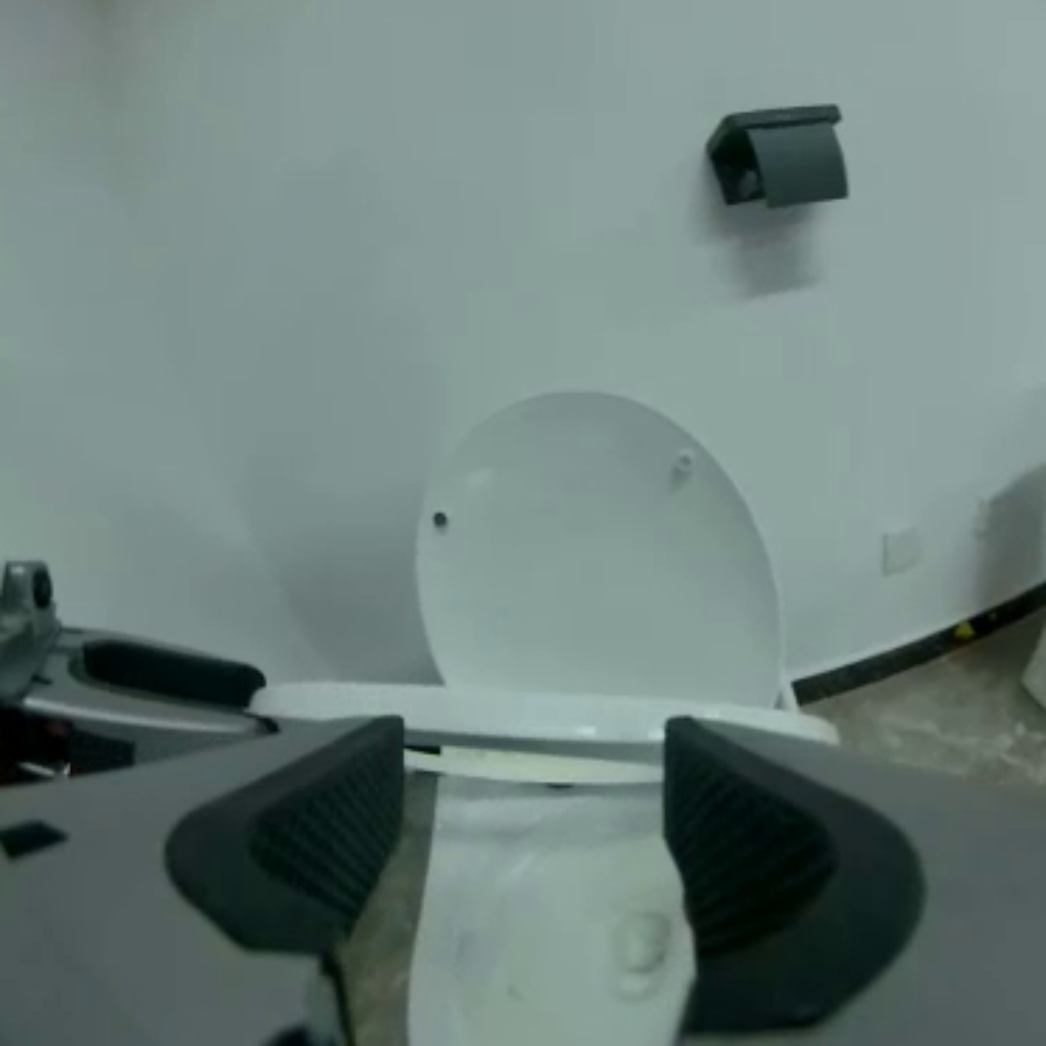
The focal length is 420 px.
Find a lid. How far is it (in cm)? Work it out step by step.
Pixel: (590, 553)
Edges: (419, 533), (766, 555)
Size in the image = sqrt((766 - 419)^2 + (555 - 533)^2) = 348 px
Physical size: about 34.2 cm
Depth = focal length * physical size / size in the image = 420 * 34.2 / 348 = 41.3 cm
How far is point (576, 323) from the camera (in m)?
0.602
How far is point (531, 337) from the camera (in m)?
0.617
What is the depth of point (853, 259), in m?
0.507
